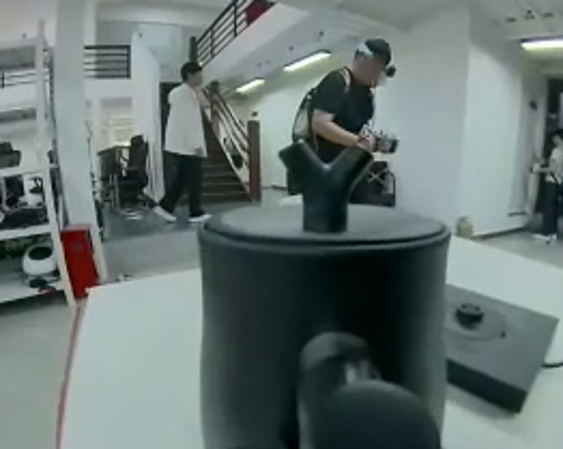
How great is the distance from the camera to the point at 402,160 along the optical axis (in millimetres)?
4026

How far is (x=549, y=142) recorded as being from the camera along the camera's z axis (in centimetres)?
415.1

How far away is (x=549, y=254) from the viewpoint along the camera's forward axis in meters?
3.181

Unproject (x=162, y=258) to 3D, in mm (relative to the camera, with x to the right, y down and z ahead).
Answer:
(-1156, 310, 3082)

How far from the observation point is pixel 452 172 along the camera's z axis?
11.262ft

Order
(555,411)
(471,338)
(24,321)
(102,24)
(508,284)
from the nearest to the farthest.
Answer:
(555,411) < (471,338) < (508,284) < (24,321) < (102,24)

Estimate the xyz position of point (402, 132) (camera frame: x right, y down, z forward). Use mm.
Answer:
(1512, -1216, 3962)

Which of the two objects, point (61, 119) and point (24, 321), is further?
point (61, 119)

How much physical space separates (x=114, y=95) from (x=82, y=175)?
5.594 metres

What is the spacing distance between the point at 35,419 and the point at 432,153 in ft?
13.722

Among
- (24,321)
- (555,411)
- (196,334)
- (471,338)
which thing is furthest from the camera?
(24,321)

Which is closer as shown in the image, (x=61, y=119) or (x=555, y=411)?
(x=555, y=411)

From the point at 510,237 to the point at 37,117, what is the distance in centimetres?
524.3

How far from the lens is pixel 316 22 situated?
3849 mm

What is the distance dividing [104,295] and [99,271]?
253.7cm

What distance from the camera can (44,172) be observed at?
6.611 ft

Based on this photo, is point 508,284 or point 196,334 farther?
point 508,284

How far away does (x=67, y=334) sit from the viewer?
1789 mm

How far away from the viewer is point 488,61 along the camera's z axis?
322.6 cm

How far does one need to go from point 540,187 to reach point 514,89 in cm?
165.9

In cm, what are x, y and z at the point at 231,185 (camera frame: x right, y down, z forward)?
(-80.7, -62.5, 526.7)

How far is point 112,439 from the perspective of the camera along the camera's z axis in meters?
0.192

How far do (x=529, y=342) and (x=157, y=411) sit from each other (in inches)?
13.17
